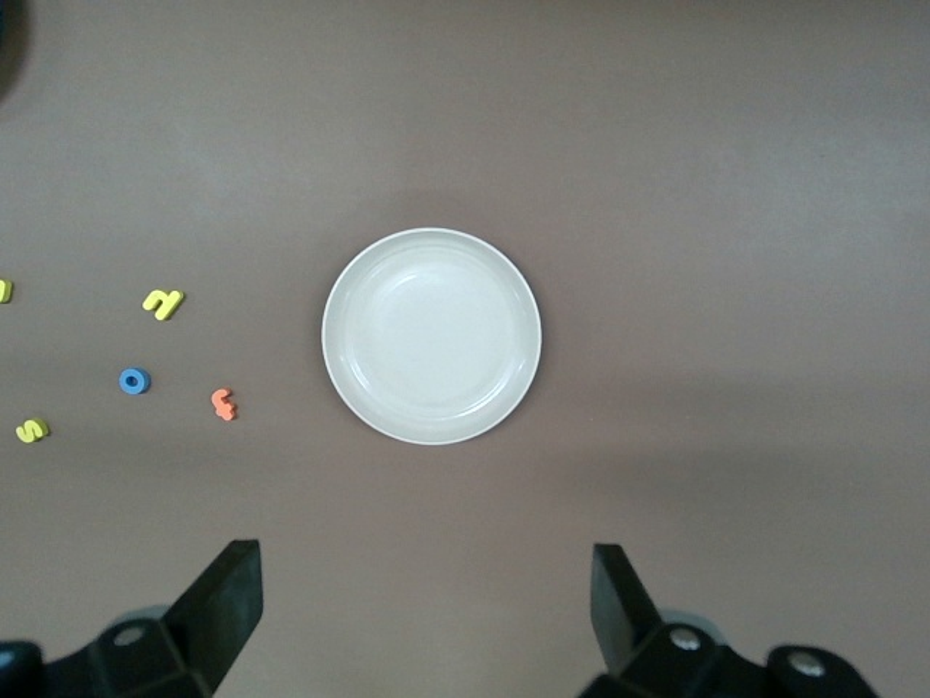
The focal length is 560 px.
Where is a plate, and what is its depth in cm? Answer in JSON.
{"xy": [430, 319], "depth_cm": 52.6}
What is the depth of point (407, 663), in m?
0.59
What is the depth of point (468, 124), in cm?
50.2
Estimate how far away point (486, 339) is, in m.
0.53
